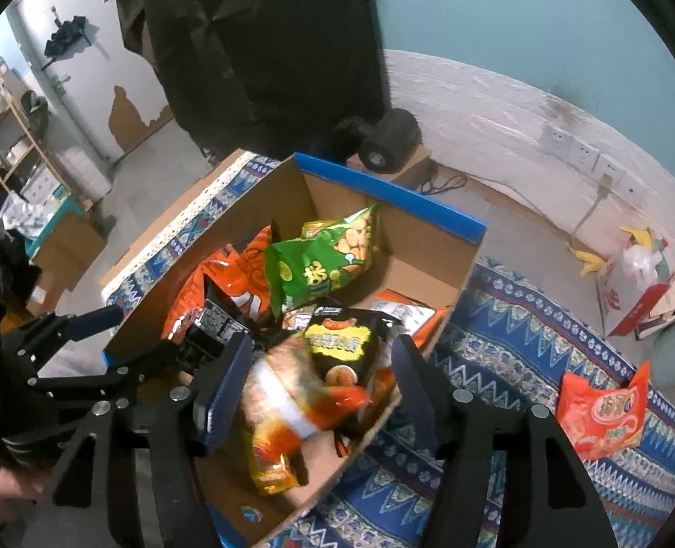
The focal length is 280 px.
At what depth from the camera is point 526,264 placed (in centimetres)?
68.0

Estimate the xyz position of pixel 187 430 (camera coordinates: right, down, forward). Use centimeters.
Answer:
(-4.1, 4.4, 6.2)

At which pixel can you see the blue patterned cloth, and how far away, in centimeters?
[515, 339], 23.6 centimeters

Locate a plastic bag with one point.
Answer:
[639, 266]

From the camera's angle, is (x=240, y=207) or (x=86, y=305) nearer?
(x=240, y=207)

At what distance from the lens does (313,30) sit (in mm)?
471

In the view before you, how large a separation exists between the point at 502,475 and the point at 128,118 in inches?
106.94

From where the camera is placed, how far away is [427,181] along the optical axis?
0.89 meters

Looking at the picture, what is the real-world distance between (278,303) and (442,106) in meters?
0.78

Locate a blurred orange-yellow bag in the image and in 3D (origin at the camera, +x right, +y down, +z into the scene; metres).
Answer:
[287, 412], at (-0.029, 0.082, 0.151)

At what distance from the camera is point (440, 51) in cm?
55.1

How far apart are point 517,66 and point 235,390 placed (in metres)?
0.80

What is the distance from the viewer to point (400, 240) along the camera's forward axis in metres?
0.30

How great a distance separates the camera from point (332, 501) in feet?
0.65

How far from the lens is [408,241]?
0.29 metres

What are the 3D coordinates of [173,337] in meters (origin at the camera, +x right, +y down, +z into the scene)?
(-0.141, 0.056, 0.211)

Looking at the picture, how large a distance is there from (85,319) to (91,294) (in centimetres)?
124.6

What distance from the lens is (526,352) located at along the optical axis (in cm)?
22.9

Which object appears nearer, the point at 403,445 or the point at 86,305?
the point at 403,445

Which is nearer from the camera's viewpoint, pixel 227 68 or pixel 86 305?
pixel 227 68
